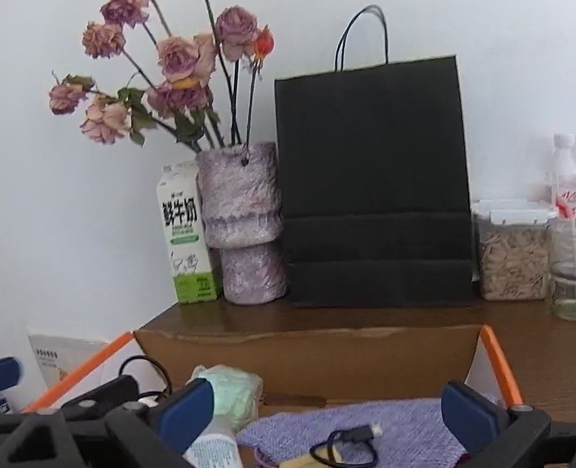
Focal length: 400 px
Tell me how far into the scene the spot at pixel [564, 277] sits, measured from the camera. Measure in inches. 16 in.
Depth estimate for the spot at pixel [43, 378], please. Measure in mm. 1140 mm.
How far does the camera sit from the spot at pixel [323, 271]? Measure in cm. 57 cm.
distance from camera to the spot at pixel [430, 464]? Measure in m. 0.16 m.
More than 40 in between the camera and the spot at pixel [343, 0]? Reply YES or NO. NO.
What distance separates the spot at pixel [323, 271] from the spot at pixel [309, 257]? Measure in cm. 3 cm.
